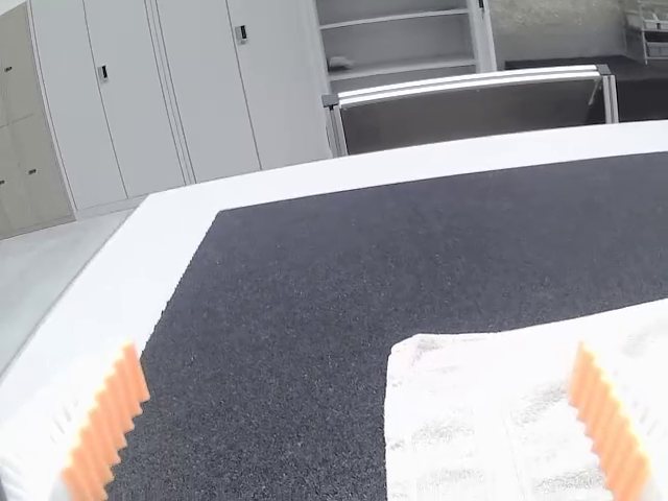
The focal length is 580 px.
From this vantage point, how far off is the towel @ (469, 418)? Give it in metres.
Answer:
~0.389 m.
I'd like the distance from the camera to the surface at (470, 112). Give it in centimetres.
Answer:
~142.4 cm.
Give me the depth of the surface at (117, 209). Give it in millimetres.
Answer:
~3731 mm.
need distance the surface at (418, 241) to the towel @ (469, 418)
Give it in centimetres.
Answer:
~31.3 cm.
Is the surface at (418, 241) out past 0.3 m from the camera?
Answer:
Yep.
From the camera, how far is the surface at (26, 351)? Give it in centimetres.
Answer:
~57.9 cm.
